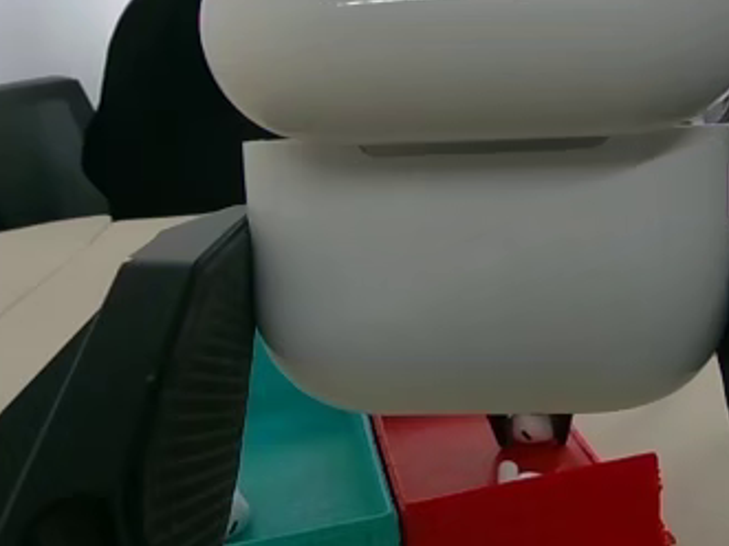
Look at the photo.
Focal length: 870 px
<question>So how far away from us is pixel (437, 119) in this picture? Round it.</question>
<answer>about 3 inches</answer>
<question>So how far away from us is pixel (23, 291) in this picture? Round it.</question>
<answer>about 24 inches</answer>
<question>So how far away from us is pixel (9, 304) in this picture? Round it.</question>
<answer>about 23 inches</answer>
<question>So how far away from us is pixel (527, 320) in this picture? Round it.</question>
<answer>about 3 inches</answer>
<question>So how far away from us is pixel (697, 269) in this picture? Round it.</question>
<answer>about 3 inches</answer>
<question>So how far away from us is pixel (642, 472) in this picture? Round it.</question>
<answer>about 10 inches</answer>
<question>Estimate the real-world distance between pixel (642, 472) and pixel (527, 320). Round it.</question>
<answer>about 7 inches</answer>
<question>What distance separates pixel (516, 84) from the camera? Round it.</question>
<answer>about 3 inches</answer>
